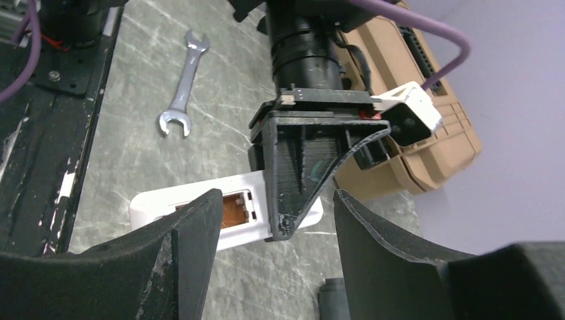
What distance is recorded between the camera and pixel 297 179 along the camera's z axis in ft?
0.675

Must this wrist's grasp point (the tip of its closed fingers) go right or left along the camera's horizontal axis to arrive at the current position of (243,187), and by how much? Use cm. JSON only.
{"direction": "left", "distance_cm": 2.5}

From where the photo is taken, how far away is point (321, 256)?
50.9cm

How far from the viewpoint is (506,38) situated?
636 millimetres

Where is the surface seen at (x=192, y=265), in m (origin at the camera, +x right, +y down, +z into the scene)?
(-0.034, 0.038, 0.103)

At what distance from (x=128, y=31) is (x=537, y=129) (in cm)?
76.4

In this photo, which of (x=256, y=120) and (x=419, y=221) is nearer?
(x=256, y=120)

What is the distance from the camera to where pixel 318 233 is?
20.65 inches

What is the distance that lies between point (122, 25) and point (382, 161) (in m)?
0.466

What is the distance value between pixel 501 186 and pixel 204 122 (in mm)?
605

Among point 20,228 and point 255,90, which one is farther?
point 255,90

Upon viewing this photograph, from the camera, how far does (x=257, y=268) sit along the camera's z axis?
1.417 feet

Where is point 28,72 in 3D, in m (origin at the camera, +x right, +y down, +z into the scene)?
(-0.269, -0.090, 0.297)

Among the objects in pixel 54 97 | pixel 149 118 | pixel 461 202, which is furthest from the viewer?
pixel 461 202

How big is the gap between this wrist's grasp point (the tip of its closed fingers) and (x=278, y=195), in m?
0.050

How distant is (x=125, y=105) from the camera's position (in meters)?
0.408

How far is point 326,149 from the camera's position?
0.711ft

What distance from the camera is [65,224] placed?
32.0cm

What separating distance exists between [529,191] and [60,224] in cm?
76.0

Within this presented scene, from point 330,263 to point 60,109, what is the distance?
0.464 metres

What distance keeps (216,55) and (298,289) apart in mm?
436

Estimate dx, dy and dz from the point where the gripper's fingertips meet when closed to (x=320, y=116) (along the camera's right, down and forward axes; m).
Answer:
(0.029, -0.049, 0.057)

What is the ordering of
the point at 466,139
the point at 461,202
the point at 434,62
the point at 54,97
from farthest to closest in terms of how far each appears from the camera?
the point at 461,202
the point at 434,62
the point at 466,139
the point at 54,97

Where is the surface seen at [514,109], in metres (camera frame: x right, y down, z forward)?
(0.475, -0.104, 0.599)

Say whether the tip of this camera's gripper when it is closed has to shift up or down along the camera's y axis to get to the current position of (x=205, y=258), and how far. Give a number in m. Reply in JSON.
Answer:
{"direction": "down", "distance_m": 0.022}

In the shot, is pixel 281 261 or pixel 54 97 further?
pixel 281 261

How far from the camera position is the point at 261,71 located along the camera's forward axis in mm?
595
